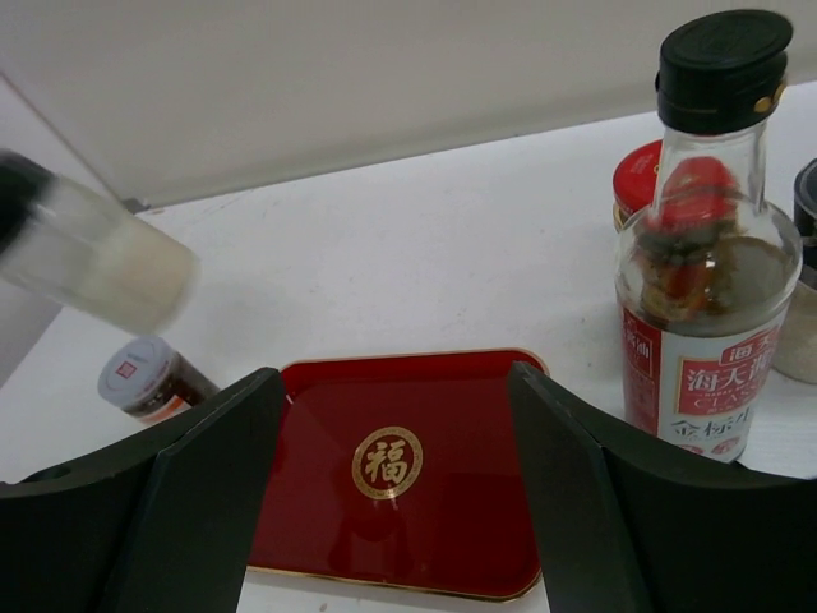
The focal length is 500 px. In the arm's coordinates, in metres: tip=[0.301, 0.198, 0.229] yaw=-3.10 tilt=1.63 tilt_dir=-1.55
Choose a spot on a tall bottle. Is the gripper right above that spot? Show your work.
Tall bottle: pixel (710, 256)
Where the gripper would land: (530, 574)
Offset right in the picture: about 0.106 m
Offset up in the picture: about 0.045 m
Picture right, in the arm's axes = (cos(yaw), sin(yaw)) = (cos(-3.10), sin(-3.10)) = (-0.999, -0.042)
Picture up, in the arm's axes = (-sin(yaw), cos(yaw)) = (0.042, -0.999)
Move = offset right * picture right + offset up * picture up = 0.106 * (-0.999, -0.042) + 0.045 * (0.042, -0.999) = (-0.104, -0.049) m
Goal = tip + move = (0.301, 0.198) + (-0.104, -0.049) = (0.197, 0.149) m
Distance to move = sqrt((-0.104)^2 + (-0.049)^2) = 0.115 m
Lined up (within 0.02 m)? 0.115 >= 0.02, so no
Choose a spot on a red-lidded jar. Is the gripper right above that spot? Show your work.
Red-lidded jar: pixel (636, 173)
Where the gripper would land: (530, 574)
Offset right in the picture: about 0.114 m
Offset up in the picture: about 0.156 m
Picture right, in the arm's axes = (cos(yaw), sin(yaw)) = (cos(-3.10), sin(-3.10)) = (-0.999, -0.042)
Picture up, in the arm's axes = (-sin(yaw), cos(yaw)) = (0.042, -0.999)
Move = offset right * picture right + offset up * picture up = 0.114 * (-0.999, -0.042) + 0.156 * (0.042, -0.999) = (-0.107, -0.161) m
Goal = tip + move = (0.301, 0.198) + (-0.107, -0.161) = (0.194, 0.037) m
Distance to move = sqrt((-0.107)^2 + (-0.161)^2) = 0.193 m
Lined up (within 0.02 m)? 0.193 >= 0.02, so no
